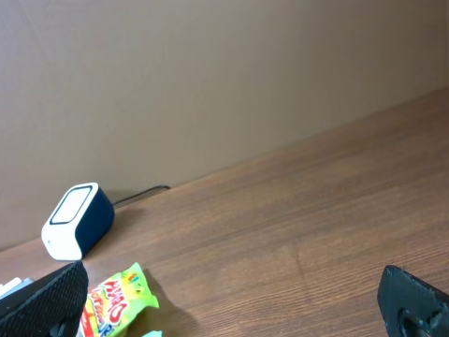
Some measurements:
I'd like to know the width of the scanner seen at 77,220.
Maybe 13.8 centimeters.
How do the candy bag seen at 114,300 and the scanner seen at 77,220 compare, which is closer to the camera?
The candy bag, I think.
